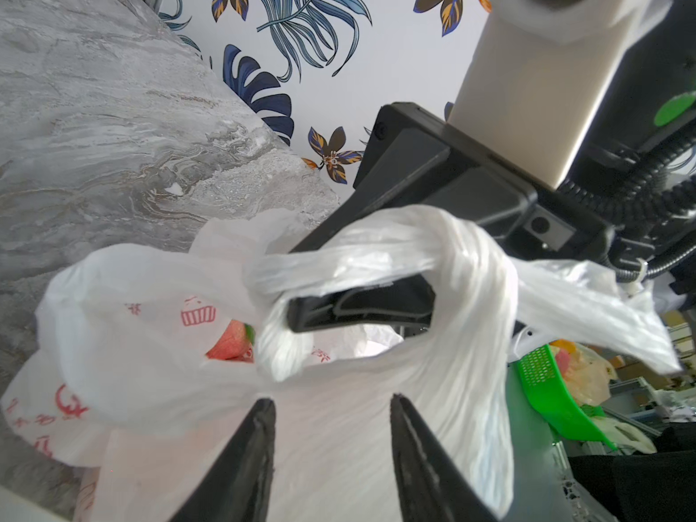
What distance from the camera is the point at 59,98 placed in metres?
0.309

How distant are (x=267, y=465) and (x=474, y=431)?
2.54 inches

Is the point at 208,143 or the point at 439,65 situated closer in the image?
the point at 208,143

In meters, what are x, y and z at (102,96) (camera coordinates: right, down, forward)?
(-0.305, -0.191, 0.348)

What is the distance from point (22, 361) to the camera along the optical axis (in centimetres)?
20.5

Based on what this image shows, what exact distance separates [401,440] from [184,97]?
542 millimetres

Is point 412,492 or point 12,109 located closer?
point 412,492

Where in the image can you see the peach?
[232,340]

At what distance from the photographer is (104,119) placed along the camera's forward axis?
336mm

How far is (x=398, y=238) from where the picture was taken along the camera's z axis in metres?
0.086

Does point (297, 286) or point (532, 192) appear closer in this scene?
point (297, 286)

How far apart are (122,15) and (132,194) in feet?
1.132

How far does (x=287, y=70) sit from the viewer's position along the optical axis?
579mm

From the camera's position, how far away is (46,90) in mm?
303

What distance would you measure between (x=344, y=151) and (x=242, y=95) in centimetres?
24.8

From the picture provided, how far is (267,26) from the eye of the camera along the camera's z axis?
542 mm

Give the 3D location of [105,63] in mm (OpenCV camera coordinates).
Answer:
(-325, -248, 374)

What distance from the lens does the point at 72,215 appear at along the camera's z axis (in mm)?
267
